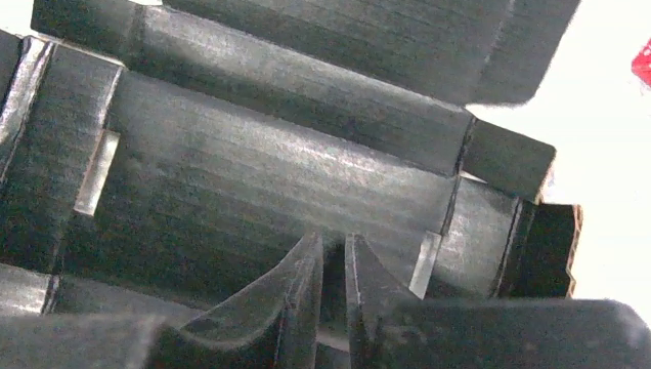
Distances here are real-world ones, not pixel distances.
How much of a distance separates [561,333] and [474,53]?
0.143 metres

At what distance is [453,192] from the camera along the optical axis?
0.543 feet

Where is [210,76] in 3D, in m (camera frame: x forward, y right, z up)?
(0.162, -0.041, 0.039)

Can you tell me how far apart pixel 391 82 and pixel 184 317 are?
0.116 m

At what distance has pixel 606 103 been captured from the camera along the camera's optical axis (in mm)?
159

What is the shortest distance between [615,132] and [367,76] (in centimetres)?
9.6

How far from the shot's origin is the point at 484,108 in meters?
0.162

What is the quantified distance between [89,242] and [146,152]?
0.038 metres

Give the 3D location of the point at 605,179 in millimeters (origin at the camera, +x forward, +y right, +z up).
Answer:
(165, 109, 2)

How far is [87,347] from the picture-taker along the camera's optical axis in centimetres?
3.3

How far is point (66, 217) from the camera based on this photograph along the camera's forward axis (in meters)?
0.161

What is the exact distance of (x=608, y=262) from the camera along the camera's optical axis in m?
0.173

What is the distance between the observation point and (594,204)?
0.168 metres

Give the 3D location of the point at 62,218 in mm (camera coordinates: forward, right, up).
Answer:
(161, -92, -12)

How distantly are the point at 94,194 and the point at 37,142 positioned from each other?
0.085 feet

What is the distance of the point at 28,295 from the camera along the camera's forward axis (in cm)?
15.8

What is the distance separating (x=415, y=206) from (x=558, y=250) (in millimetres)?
51

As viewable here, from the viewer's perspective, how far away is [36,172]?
0.160m
